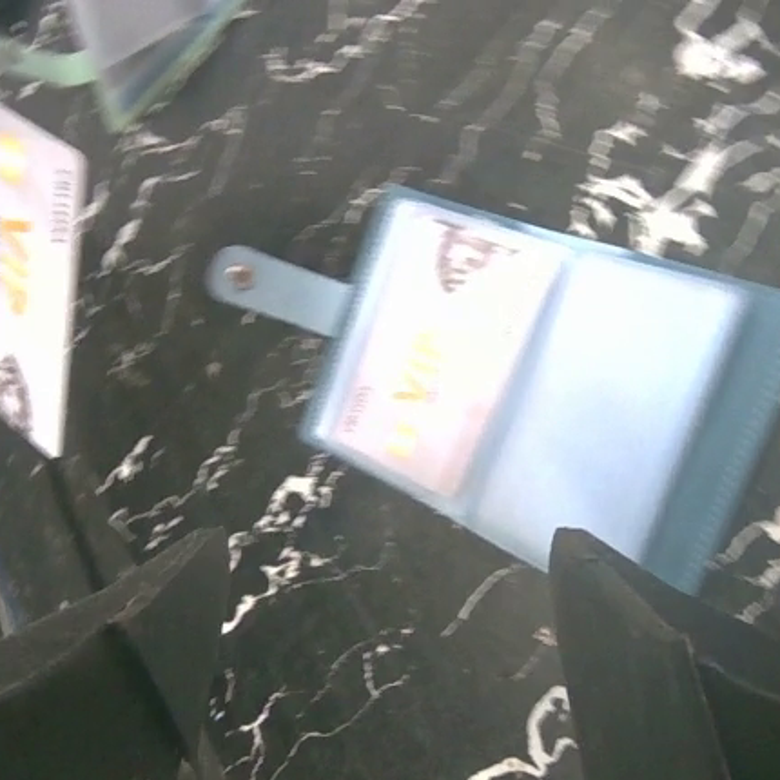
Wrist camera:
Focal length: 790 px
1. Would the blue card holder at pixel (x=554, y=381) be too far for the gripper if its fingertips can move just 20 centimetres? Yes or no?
no
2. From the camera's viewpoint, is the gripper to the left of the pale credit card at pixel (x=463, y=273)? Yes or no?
yes
